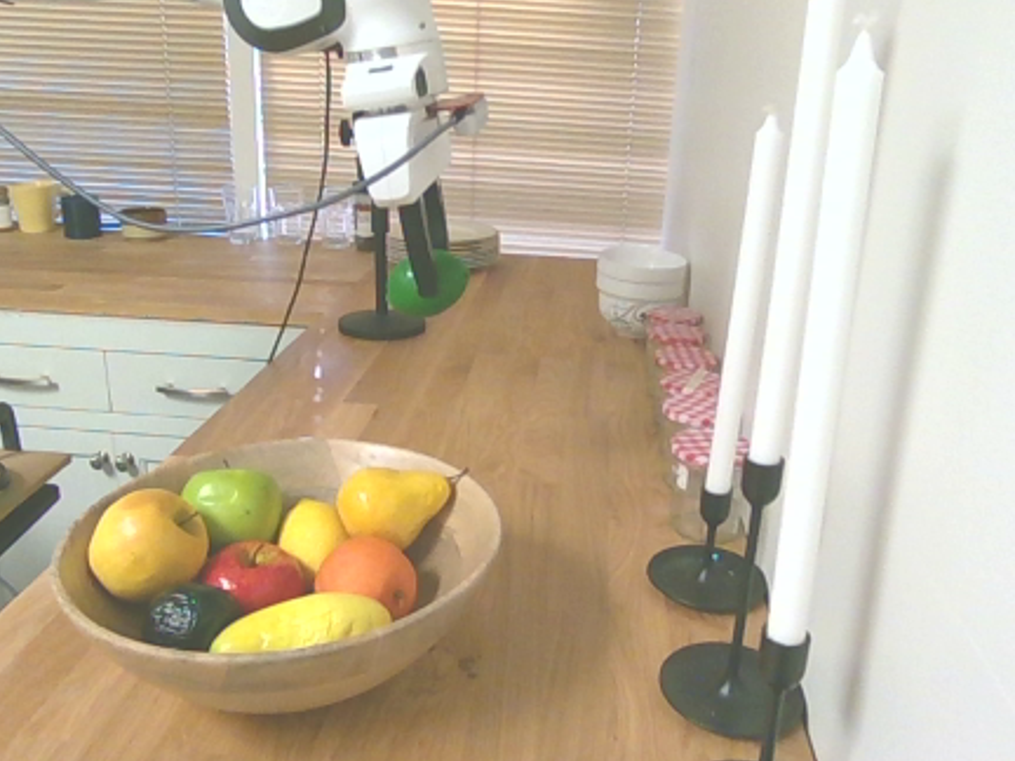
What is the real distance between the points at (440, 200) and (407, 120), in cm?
15.1
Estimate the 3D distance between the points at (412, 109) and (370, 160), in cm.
5.6
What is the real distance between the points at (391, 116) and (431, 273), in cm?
15.9
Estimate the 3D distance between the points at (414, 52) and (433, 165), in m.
0.107
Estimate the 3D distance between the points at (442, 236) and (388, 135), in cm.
16.7
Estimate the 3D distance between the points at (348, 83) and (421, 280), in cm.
19.0
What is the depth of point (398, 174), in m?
0.764
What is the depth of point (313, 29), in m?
0.773
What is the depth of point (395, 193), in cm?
76.9
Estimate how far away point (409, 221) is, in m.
0.835
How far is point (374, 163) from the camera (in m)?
0.763
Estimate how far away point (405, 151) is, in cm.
75.8
